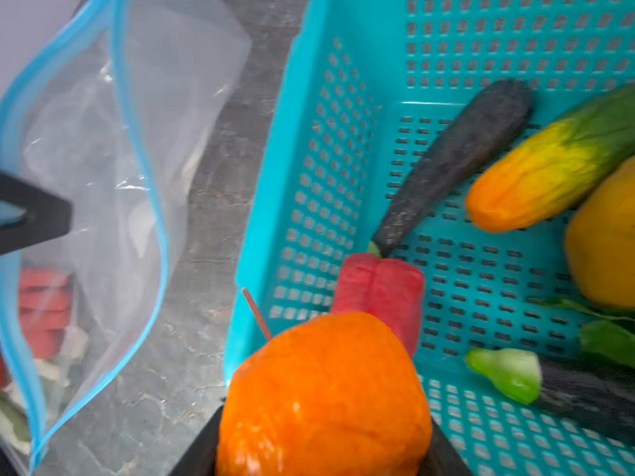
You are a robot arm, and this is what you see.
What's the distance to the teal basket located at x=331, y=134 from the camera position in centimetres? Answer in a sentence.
That's 20.5 cm.

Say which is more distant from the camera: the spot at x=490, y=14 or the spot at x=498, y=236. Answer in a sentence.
That would be the spot at x=498, y=236.

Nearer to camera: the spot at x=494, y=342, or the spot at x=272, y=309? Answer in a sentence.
The spot at x=272, y=309 is closest.

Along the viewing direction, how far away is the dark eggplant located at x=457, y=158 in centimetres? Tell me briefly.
About 21.2 cm.

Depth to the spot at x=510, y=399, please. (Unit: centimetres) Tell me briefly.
Close to 19.9 cm.

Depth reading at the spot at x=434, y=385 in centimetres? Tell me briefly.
Estimated at 20.1 cm.

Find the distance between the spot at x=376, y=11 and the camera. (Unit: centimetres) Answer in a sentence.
The depth is 20.6 cm.

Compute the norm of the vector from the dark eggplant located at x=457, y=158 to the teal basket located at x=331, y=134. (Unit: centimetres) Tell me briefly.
Estimated: 8.6 cm.

